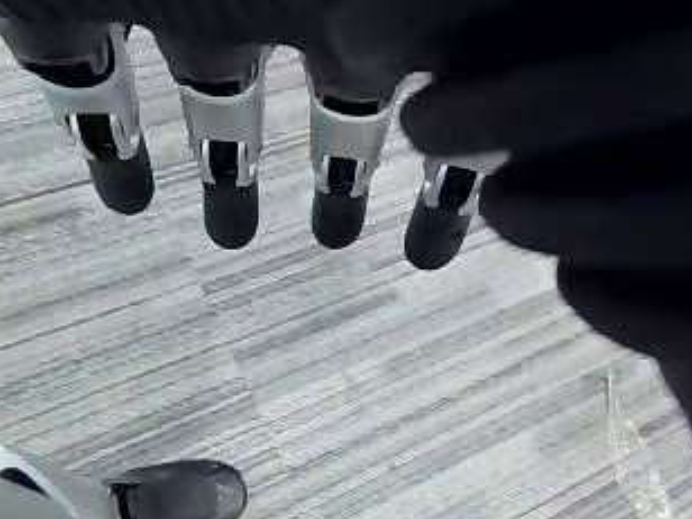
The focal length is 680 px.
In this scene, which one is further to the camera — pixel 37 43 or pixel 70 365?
pixel 70 365

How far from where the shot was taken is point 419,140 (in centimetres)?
7.3

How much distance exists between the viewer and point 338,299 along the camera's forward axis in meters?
0.628

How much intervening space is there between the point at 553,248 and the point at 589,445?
64.4cm

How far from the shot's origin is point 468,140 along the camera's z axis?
67mm

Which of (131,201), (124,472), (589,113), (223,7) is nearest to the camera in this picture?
(589,113)

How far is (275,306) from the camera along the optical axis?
2.002 ft

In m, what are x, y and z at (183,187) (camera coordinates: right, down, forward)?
(-0.146, -0.063, 0.625)

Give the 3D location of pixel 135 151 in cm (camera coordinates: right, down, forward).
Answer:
(-4.7, -2.4, 15.6)

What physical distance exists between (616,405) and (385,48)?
686 millimetres

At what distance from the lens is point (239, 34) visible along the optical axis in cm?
8.8

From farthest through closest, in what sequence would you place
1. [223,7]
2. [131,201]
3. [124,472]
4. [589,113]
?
[124,472] > [131,201] > [223,7] > [589,113]

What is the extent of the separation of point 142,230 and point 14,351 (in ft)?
0.470

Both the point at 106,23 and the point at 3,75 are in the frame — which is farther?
the point at 3,75

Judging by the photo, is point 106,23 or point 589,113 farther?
point 106,23

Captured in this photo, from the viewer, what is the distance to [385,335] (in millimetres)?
630

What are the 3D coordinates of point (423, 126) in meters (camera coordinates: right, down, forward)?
(0.008, -0.013, 0.070)

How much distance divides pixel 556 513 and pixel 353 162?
0.559m

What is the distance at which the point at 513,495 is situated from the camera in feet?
2.000

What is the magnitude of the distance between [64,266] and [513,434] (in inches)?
16.83

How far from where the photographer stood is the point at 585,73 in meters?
0.056

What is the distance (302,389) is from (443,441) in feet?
0.458

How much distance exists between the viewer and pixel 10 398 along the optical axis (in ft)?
1.722
